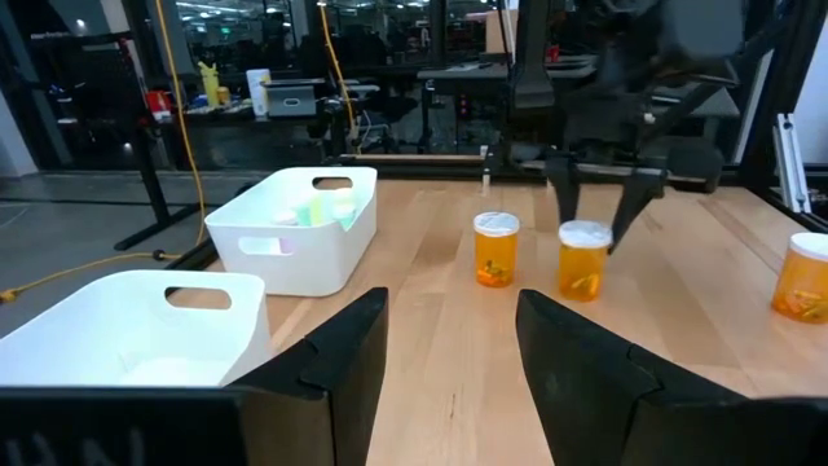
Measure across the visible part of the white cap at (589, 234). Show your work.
True size ~ 4.7 cm
Edges: (559, 234), (611, 234)
Size in pixels = 611 - 559 = 52 px
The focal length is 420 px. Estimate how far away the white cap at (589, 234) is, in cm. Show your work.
Depth = focal length * true size / size in pixels = 420 * 4.7 / 52 = 38.0 cm
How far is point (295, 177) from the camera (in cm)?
56.7
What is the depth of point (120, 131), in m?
2.221
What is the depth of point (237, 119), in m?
2.019
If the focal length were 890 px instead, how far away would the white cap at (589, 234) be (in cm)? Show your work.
Depth = focal length * true size / size in pixels = 890 * 4.7 / 52 = 80.4 cm
